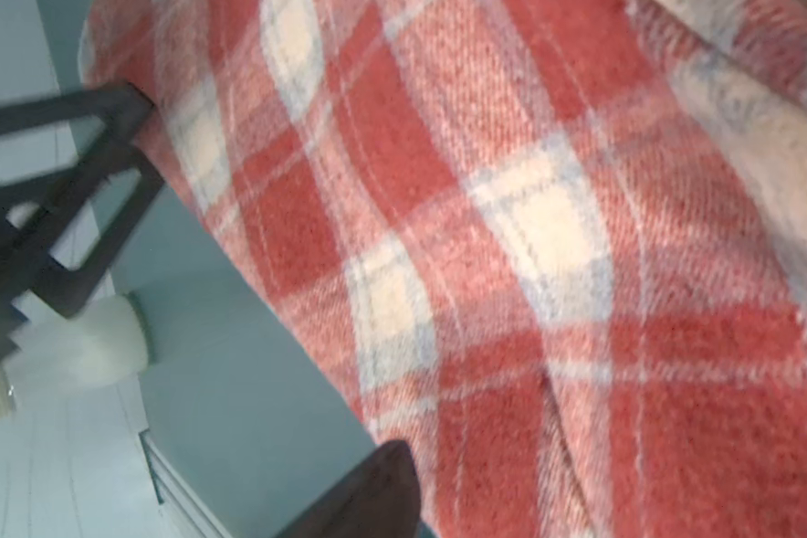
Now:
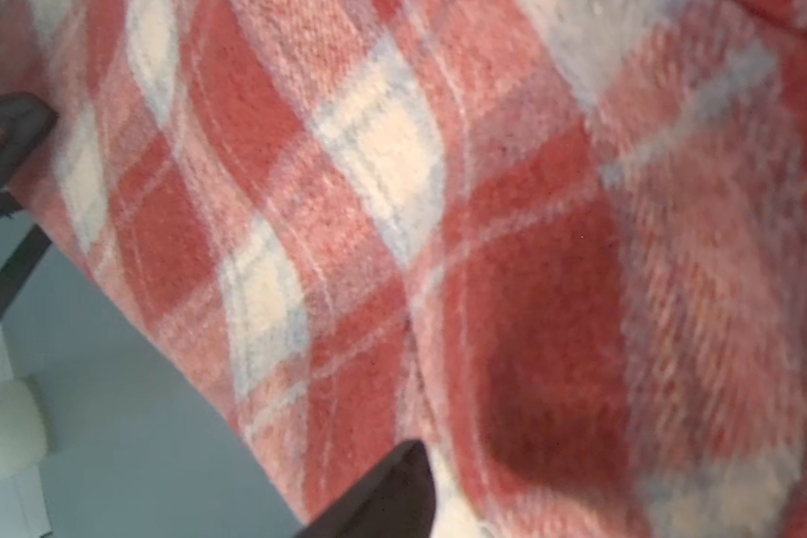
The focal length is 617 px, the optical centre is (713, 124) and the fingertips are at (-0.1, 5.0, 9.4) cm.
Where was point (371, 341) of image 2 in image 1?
[503, 380]
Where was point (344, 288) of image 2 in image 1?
[476, 321]
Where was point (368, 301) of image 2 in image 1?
[501, 341]
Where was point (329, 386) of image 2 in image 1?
[459, 410]
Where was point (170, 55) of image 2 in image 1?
[312, 63]
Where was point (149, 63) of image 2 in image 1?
[286, 60]
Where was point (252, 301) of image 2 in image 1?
[379, 304]
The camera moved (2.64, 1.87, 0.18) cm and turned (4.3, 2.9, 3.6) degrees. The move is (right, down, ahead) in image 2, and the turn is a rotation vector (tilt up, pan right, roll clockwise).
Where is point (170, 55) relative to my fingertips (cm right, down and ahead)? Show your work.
Match in image 1: (312, 63)
Lens distortion: small
Corrected for the turn = (312, 63) rotated by (-4.3, -2.9, -3.6) degrees = (266, 135)
Parallax in x = 266 - 170 = 96 px
Pixels from centre = 266 - 713 = -447 px
Depth = (focal length * move right - pixels from centre * move ahead) / parallax = (617 * 2.64 - (-447) * 0.18) / 96 = (1628.88 - (-80.46)) / 96 = 1709.34 / 96 = 17.8 cm
Right of the camera: about -15.8 cm
Down from the camera: about -1.9 cm
From the fingertips = (right, down, depth) - fingertips = (-15.8, -1.9, 17.8) - (-0.1, 5.0, 9.4) = (-15.7, -6.9, 8.4) cm
Is that point where the fingertips would close? no
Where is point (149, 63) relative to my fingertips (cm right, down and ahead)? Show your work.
Match in image 1: (286, 60)
Lens distortion: small
Corrected for the turn = (286, 60) rotated by (-4.3, -2.9, -3.6) degrees = (238, 134)
Parallax in x = 238 - 149 = 89 px
Pixels from centre = 238 - 713 = -475 px
Depth = (focal length * move right - pixels from centre * move ahead) / parallax = (617 * 2.64 - (-475) * 0.18) / 89 = (1628.88 - (-85.5)) / 89 = 1714.38 / 89 = 19.3 cm
Right of the camera: about -17.8 cm
Down from the camera: about -1.8 cm
From the fingertips = (right, down, depth) - fingertips = (-17.8, -1.8, 19.3) - (-0.1, 5.0, 9.4) = (-17.7, -6.8, 9.9) cm
Is that point where the fingertips would close? no
